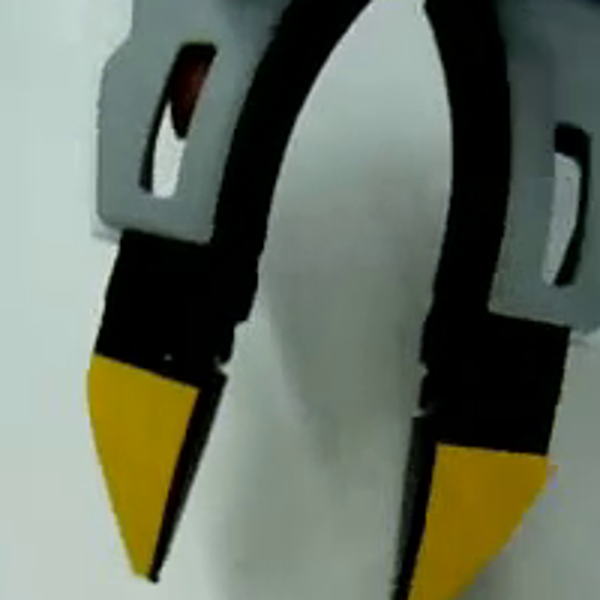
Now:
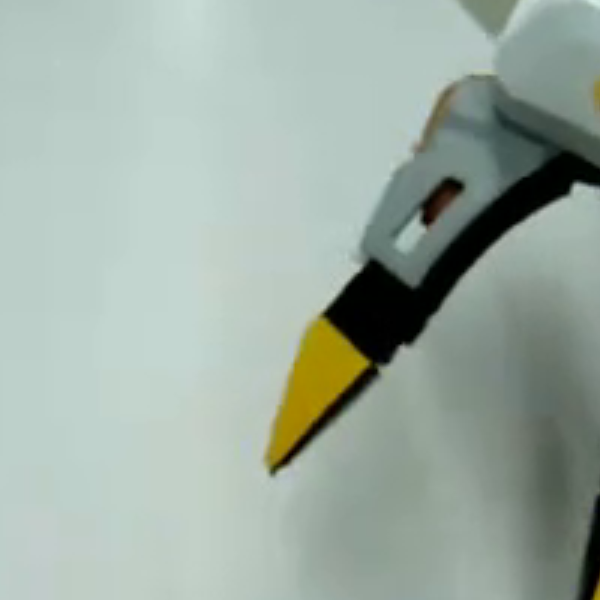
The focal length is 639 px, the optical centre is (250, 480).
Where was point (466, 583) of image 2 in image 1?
[334, 524]
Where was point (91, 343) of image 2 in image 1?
out of view
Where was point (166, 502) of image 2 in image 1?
out of view
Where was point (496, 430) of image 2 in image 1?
[358, 319]
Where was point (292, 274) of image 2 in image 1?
[97, 190]
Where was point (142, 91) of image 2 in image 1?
out of view
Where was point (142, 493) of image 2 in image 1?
out of view
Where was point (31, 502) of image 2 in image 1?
out of view
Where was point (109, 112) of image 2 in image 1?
out of view
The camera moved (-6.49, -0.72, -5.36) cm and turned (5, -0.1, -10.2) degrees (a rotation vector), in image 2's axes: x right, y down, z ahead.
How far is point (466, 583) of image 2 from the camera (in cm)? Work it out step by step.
Match in image 1: (334, 524)
Lens distortion: too large to triangulate
Depth by eye ≈ 24.3 cm
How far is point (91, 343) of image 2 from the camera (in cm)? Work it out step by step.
Match in image 1: out of view, so can't triangulate
Depth by eye ≈ 29.9 cm
